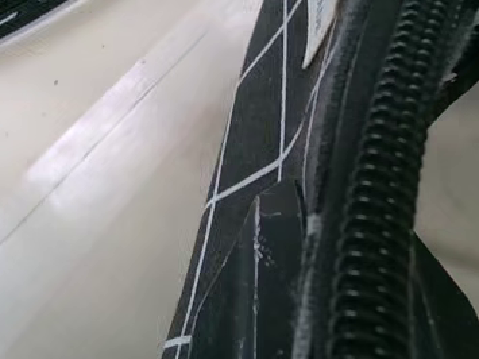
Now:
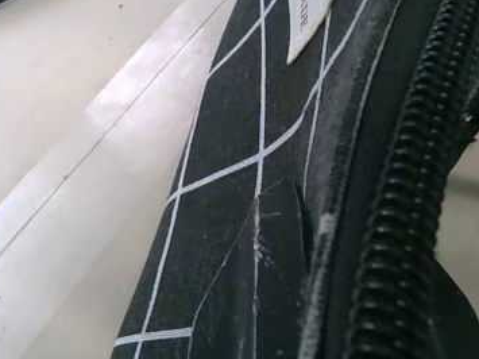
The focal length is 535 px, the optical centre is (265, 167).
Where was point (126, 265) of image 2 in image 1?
[45, 345]
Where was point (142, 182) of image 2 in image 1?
[67, 261]
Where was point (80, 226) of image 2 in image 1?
[1, 304]
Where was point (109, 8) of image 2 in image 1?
[45, 83]
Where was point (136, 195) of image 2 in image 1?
[61, 273]
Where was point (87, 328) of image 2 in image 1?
out of view
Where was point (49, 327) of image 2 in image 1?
out of view
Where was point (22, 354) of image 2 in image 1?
out of view
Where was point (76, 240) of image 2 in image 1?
out of view
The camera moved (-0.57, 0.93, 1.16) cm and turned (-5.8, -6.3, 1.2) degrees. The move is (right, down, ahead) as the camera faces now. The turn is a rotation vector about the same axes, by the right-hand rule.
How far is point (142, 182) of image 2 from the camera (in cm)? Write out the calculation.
In image 1: (67, 261)
Lens distortion: small
Corrected for the turn = (67, 261) rotated by (5.8, 6.3, -1.2) degrees = (135, 207)
Disparity in y = 207 - 182 = 25 px
Pixels from centre = 207 - 167 = 40 px
Depth = (focal length * move down - pixels from centre * move ahead) / disparity = (535 * 0.93 - 40 * 1.16) / 25 = (497.55 - 46.4) / 25 = 451.15 / 25 = 18.0 cm
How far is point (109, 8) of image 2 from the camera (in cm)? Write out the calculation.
In image 1: (45, 83)
Lens distortion: small
Corrected for the turn = (45, 83) rotated by (5.8, 6.3, -1.2) degrees = (105, 35)
Disparity in y = 35 - 8 = 27 px
Pixels from centre = 35 - 167 = -132 px
Depth = (focal length * move down - pixels from centre * move ahead) / disparity = (535 * 0.93 - (-132) * 1.16) / 27 = (497.55 - (-153.12)) / 27 = 650.67 / 27 = 24.1 cm
